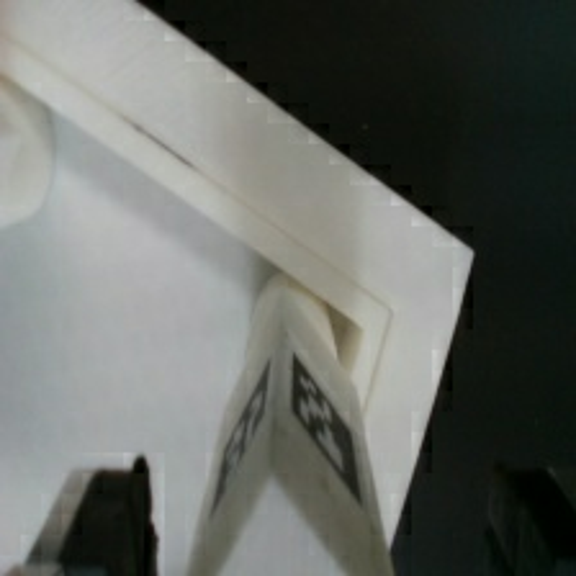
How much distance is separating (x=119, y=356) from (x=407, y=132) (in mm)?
127

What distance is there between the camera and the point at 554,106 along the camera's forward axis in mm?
159

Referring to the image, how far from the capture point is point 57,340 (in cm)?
16.6

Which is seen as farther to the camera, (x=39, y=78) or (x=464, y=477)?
(x=464, y=477)

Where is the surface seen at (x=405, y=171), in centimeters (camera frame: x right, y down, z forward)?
(4.5, -2.5, 16.1)

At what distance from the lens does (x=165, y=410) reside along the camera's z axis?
17.1 cm

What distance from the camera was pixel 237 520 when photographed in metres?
0.070

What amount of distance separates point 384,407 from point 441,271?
0.033 m

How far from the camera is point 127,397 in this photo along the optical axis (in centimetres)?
17.0

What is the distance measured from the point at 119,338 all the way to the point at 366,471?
111 millimetres

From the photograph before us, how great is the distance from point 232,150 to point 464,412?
0.116m

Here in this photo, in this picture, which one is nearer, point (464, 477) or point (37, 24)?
point (37, 24)

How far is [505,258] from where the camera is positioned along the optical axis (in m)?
0.166

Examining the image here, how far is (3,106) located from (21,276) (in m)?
0.043

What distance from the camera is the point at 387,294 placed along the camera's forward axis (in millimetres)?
139

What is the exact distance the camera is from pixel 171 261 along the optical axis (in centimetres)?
16.3

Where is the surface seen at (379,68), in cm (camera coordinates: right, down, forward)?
(3.3, -4.7, 15.6)

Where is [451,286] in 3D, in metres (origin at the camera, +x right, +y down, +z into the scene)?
(0.055, 0.001, 0.140)

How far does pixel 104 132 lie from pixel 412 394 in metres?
0.115

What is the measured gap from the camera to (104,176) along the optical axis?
0.158 metres
